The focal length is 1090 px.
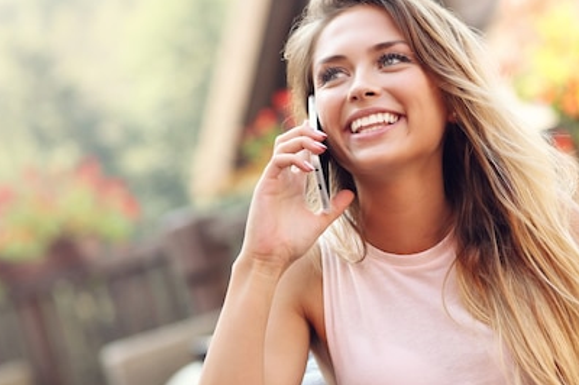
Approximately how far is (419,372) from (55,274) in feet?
18.6

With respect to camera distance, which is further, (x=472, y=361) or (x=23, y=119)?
(x=23, y=119)

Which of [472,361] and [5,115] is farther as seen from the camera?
[5,115]

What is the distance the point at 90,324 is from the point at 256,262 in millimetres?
5864

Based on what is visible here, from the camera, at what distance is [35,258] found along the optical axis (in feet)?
23.0

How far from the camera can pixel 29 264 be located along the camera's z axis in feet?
23.1

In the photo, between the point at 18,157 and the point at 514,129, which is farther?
the point at 18,157

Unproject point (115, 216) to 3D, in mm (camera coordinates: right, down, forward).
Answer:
(-1116, 153, 7014)

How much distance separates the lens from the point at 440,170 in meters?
2.00

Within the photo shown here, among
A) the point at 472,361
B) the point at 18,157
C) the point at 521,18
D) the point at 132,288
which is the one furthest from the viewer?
the point at 18,157

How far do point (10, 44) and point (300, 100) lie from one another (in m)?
33.7

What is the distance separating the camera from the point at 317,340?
1952 millimetres

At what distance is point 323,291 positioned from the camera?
6.25 feet

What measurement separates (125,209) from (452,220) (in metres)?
5.31

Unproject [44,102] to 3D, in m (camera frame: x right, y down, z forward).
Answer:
(-7.54, -2.79, 33.72)

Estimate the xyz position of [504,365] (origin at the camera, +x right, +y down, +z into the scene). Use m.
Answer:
(0.34, 0.28, 1.73)

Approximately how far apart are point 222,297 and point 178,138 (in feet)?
81.2

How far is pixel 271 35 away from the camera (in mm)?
9738

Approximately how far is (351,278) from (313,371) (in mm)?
247

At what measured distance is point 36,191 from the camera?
6.82 meters

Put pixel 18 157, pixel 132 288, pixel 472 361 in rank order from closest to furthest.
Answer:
pixel 472 361 → pixel 132 288 → pixel 18 157

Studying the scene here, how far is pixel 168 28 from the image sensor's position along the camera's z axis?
102ft

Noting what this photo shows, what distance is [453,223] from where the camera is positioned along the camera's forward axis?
77.4 inches
